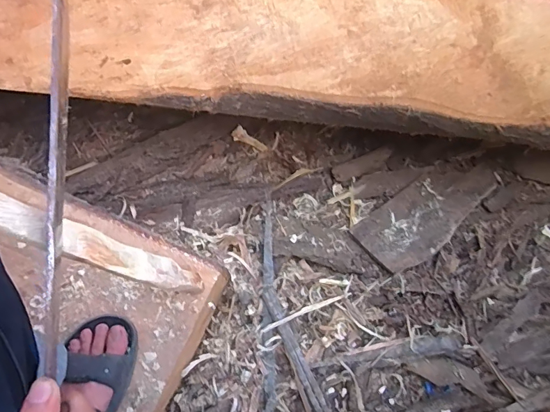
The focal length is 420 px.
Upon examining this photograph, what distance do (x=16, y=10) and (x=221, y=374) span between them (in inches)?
28.02

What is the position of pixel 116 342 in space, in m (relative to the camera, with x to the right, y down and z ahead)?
(-0.231, 0.198, 0.613)

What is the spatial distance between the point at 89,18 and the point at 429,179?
2.455 ft

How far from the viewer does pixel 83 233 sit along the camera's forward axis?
0.333m

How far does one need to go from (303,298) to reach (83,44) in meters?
0.604

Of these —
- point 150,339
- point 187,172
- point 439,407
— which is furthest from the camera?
point 187,172

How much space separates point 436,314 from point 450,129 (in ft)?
1.162

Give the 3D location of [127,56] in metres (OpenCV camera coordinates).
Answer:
(-0.246, -0.249, 0.700)

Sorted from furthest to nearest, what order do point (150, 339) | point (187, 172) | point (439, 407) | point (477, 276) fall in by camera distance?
point (187, 172), point (477, 276), point (439, 407), point (150, 339)

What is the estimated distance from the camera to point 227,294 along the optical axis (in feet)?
2.845

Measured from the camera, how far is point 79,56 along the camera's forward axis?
27.52 inches

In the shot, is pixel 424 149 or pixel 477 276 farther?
pixel 424 149

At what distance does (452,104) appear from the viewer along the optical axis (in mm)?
746

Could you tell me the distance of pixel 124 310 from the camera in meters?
0.651

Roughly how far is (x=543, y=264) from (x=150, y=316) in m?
0.786

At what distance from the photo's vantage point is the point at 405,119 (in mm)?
757

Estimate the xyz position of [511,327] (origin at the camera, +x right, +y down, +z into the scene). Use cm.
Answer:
(45.7, 23.5, 81.3)

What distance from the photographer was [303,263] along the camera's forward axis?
881 millimetres

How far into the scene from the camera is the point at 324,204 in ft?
3.091

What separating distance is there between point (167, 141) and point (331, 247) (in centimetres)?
43.1

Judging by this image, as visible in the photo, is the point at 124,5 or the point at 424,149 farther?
the point at 424,149

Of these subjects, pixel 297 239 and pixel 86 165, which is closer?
pixel 297 239

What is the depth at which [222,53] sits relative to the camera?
0.703 m
